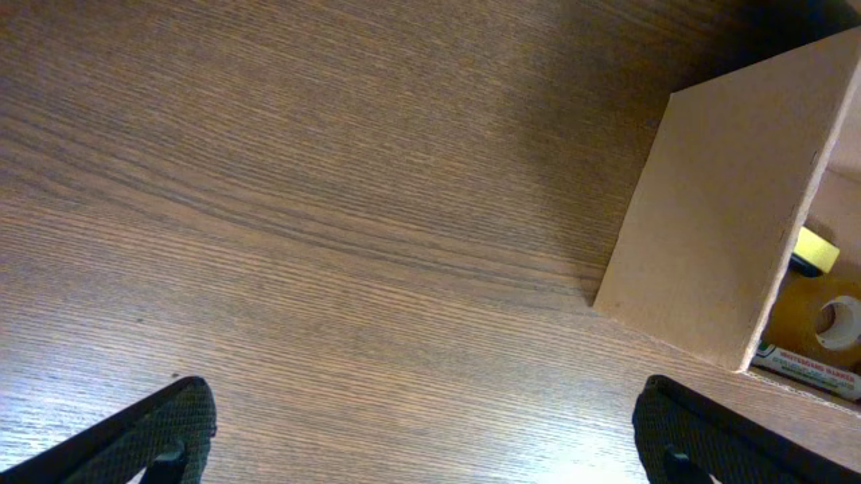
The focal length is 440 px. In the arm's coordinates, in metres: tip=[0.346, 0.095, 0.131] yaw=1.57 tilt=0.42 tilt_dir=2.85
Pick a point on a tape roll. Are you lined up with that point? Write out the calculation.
Tape roll: at (826, 295)
Where the gripper would land: (396, 289)
Offset right in the picture ≈ 0.268 m
Offset up in the picture ≈ -0.006 m
Picture right, in the arm's axes = (cos(yaw), sin(yaw)) = (cos(1.57), sin(1.57)) = (0.001, 1.000)
Picture up, in the arm's axes = (-sin(yaw), cos(yaw)) = (-1.000, 0.001)
Move = offset right × picture right + offset up × picture up = 0.268 × (0.001, 1.000) + (-0.006) × (-1.000, 0.001) = (0.006, 0.268) m
Target = tip + move = (0.346, 0.095) + (0.006, 0.268) = (0.352, 0.363) m
Length of the move = √(0.006² + 0.268²) = 0.268 m
Lined up (within 0.02 m)? 0.268 ≥ 0.02, so no
